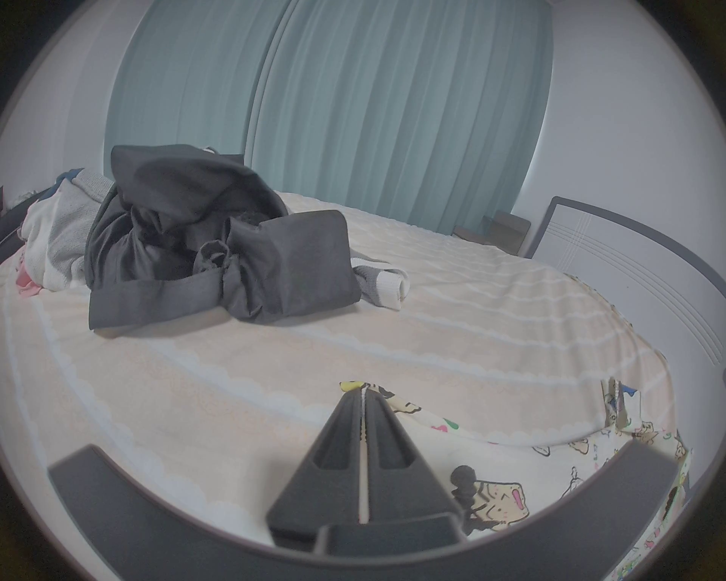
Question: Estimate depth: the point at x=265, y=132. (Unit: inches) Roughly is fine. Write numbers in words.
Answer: thirty-three inches

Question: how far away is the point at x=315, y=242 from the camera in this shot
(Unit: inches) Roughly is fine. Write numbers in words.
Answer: seven inches

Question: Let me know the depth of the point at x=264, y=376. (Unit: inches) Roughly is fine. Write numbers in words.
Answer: five inches

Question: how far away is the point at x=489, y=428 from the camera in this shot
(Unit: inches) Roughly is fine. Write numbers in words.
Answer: five inches

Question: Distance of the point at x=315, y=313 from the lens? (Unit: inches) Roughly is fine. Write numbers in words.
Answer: eight inches

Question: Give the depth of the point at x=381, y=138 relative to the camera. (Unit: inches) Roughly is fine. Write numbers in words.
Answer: thirty-six inches

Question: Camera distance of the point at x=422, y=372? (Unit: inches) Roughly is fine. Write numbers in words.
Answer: seven inches

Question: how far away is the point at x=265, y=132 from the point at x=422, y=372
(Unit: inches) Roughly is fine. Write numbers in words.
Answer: fifty-two inches

